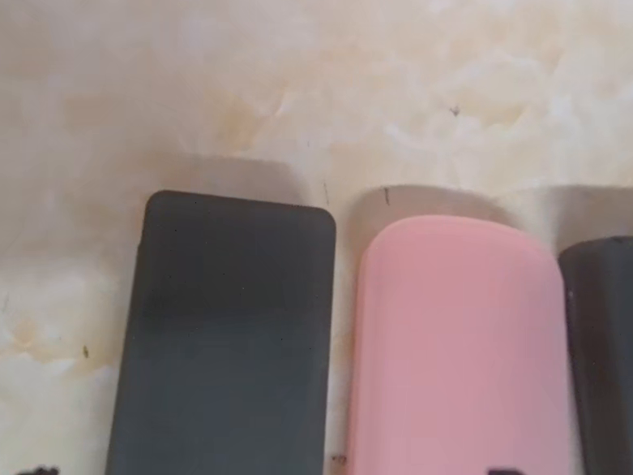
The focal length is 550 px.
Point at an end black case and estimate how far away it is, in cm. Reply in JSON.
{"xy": [219, 384], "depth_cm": 17.8}
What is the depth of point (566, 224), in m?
0.222
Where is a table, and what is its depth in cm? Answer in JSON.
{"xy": [237, 5], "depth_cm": 23.5}
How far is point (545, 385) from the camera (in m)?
0.192
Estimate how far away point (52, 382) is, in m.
0.195
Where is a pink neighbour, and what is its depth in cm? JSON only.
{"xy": [446, 384], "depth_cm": 18.9}
